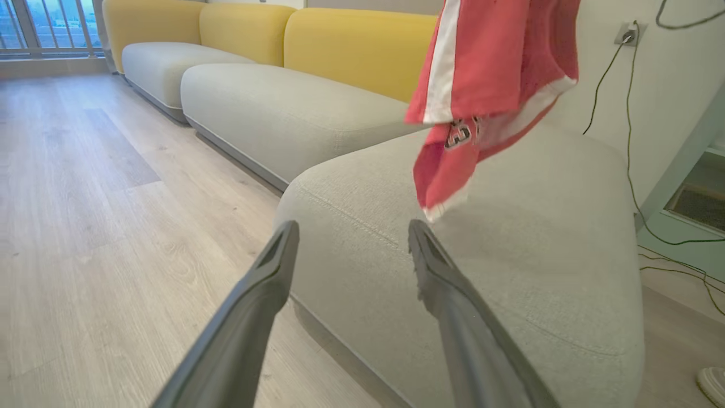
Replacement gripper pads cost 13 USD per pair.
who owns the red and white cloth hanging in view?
I can't tell who owns it from the photo.
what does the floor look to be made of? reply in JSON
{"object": "floor", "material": "wood or wood-look laminate"}
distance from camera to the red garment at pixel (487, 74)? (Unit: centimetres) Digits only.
23.8
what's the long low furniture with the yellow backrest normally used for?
It's a sofa, normally used for sitting or lounging on.
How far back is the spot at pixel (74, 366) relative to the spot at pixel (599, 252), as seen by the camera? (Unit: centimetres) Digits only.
12.3
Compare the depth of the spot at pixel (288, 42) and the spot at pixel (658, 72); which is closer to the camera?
spot at pixel (658, 72)
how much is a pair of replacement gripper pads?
13 USD per pair
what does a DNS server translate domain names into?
IP addresses
